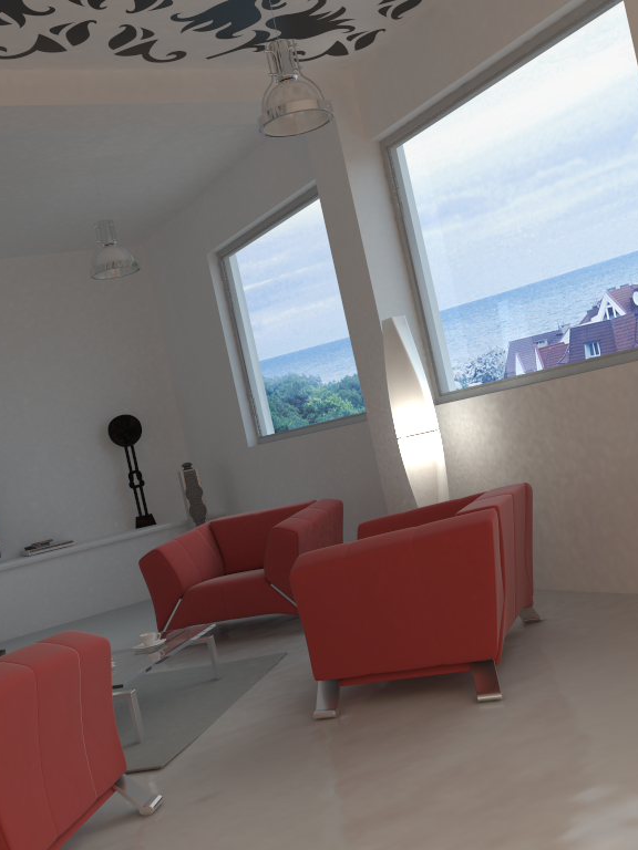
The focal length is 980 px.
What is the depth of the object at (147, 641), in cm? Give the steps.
Endpoints: (134, 645), (165, 642)
Actual span: about 16.1 cm
Apparent span = sqrt((165 - 134)^2 + (645 - 642)^2) = 31 px
Distance = focal length * actual span / apparent span = 980 * 16.1 / 31 = 509.0 cm
